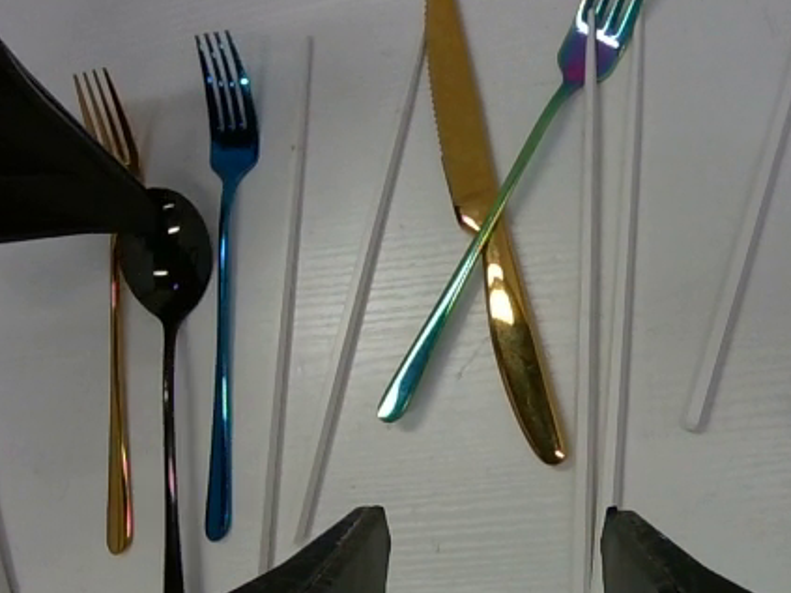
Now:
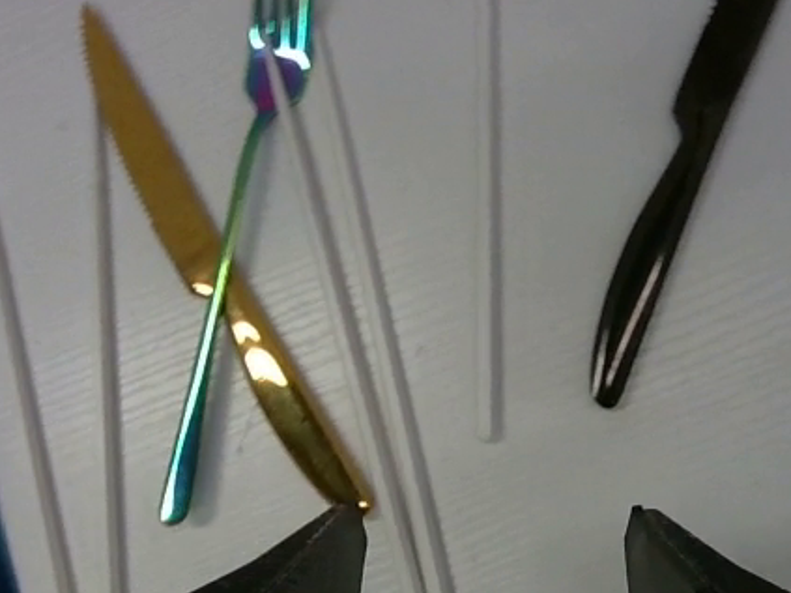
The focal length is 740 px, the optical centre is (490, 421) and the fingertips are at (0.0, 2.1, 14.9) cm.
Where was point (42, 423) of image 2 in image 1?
[294, 303]
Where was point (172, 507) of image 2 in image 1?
[392, 408]
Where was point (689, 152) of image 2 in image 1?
out of view
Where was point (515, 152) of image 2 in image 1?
out of view
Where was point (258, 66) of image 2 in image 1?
[578, 42]
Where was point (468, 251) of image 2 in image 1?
[722, 254]
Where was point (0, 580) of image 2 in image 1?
[217, 431]
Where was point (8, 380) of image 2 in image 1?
[274, 260]
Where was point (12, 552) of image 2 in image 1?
[234, 410]
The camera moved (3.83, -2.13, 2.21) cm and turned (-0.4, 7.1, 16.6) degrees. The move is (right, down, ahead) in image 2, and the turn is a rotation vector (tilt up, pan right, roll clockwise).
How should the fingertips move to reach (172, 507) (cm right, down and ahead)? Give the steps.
Same point in image 1: (392, 408)
Lens distortion: small
Corrected for the turn = (392, 408) rotated by (0.4, -7.1, -16.6) degrees = (298, 445)
Shift in x = 298 − 172 = 126 px
Pixels from centre = 298 − 490 = -192 px
Depth = (focal length × move right − pixels from centre × move ahead) ÷ shift = (740 × 3.83 − (-192) × 2.21) ÷ 126 = (2834.2 − (-424.32)) ÷ 126 = 3258.52 ÷ 126 = 25.9 cm
Right of the camera = (x − centre x) × depth ÷ focal length = (172 − 490) × 25.9 ÷ 740 = -11.1 cm
Down from the camera = (y − centre y) × depth ÷ focal length = (507 − 421) × 25.9 ÷ 740 = 3.0 cm
Offset = (right, down, depth) − fingertips = (-11.1, 3.0, 25.9) − (0.0, 2.1, 14.9) = (-11.1, 0.9, 11.0) cm
Would the fingertips close on that exact spot? no
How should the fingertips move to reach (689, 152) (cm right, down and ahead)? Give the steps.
Same point in image 1: out of view, so can't triangulate
Depth ≈ 24.3 cm
Right of the camera = (x − centre x) × depth ÷ focal length = (689 − 490) × 24.3 ÷ 740 = 6.5 cm
Down from the camera = (y − centre y) × depth ÷ focal length = (152 − 421) × 24.3 ÷ 740 = -8.8 cm
Offset = (right, down, depth) − fingertips = (6.5, -8.8, 24.3) − (0.0, 2.1, 14.9) = (6.5, -10.9, 9.4) cm
Would the fingertips close on that exact spot? no
